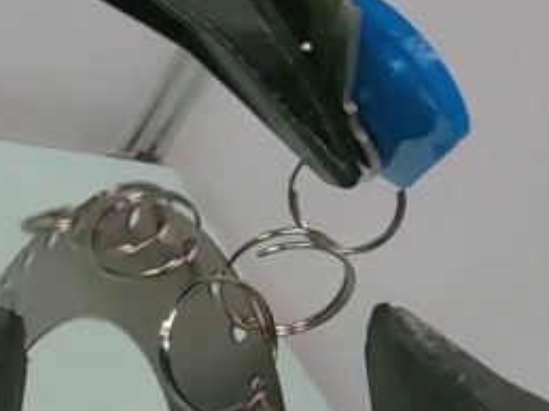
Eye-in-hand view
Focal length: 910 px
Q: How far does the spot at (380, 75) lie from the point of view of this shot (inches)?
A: 4.5 inches
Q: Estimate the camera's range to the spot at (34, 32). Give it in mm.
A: 799 millimeters
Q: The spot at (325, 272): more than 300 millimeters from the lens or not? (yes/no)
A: yes
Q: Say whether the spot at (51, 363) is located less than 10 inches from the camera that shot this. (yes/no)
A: no
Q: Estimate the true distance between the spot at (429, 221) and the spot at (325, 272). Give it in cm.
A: 10.6 centimeters
